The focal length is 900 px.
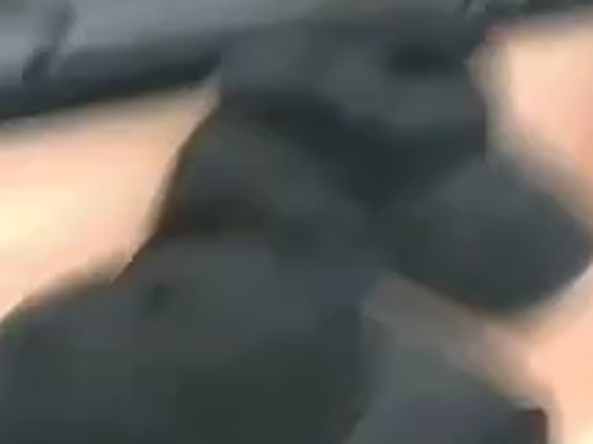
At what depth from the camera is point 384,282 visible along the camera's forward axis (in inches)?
16.12

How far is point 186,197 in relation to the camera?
35.6 cm

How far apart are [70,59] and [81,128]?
0.033m

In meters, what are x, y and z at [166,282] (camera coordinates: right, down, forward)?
(-0.039, 0.020, 0.306)

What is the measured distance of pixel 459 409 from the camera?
34.5 cm

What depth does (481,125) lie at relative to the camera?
449 millimetres

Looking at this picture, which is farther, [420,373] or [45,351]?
[420,373]

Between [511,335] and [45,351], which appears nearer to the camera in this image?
[45,351]

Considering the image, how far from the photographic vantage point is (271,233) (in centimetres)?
34.3

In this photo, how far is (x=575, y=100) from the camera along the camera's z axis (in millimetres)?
605

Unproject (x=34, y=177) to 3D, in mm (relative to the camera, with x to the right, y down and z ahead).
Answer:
(-106, -18, 420)

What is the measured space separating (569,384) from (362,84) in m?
0.175

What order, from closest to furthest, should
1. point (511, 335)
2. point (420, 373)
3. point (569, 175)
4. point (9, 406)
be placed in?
point (9, 406) → point (420, 373) → point (511, 335) → point (569, 175)

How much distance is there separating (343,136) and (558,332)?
0.146 m

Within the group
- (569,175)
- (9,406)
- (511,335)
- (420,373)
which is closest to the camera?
(9,406)

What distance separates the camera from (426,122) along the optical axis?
431 millimetres

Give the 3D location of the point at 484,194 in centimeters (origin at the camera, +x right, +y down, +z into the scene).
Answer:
(9.1, -1.4, 43.2)

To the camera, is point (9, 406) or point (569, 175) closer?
point (9, 406)

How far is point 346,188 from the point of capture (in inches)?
16.29

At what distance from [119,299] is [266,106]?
0.468 feet

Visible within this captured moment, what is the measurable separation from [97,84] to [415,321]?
0.188 metres

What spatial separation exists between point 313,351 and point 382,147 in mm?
126

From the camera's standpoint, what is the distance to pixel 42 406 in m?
0.285
